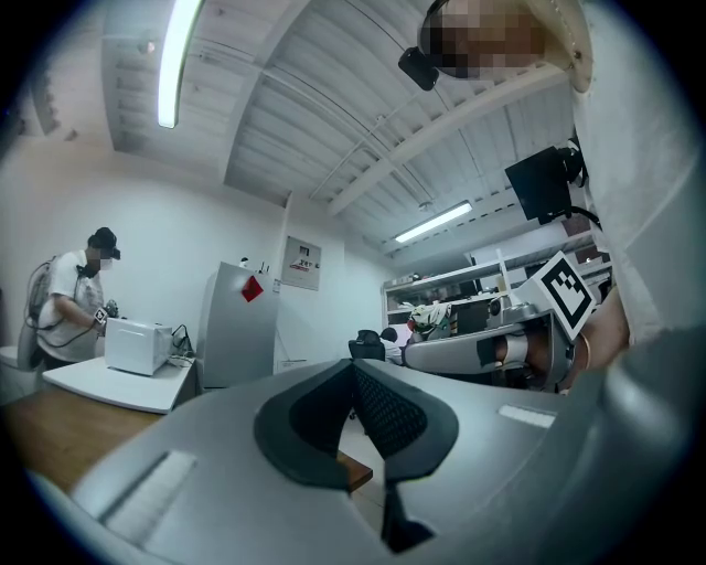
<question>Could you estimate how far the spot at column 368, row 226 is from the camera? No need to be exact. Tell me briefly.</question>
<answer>10 feet from the camera.</answer>
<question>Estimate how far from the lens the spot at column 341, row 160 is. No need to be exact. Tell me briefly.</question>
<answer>Somewhere near 6 feet.</answer>
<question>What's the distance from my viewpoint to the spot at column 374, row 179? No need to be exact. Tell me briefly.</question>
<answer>The depth is 6 feet.</answer>
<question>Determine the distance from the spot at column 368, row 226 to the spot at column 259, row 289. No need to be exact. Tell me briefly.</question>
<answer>Around 8 feet.</answer>
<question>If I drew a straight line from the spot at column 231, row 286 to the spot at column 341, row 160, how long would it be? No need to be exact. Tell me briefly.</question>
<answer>Around 6 feet.</answer>
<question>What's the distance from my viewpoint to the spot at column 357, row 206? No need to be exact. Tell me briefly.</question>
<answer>Roughly 8 feet.</answer>
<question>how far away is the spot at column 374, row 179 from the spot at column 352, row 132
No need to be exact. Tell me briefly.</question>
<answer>Best guess: 2 feet.</answer>
